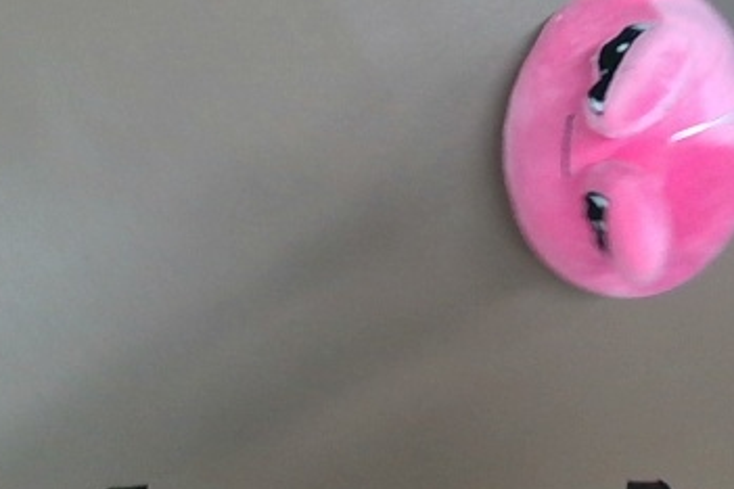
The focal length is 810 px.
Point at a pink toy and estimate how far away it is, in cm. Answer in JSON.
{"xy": [643, 113], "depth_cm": 37.7}
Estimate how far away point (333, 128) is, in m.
0.56
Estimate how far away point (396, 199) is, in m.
0.57
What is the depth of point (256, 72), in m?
0.55
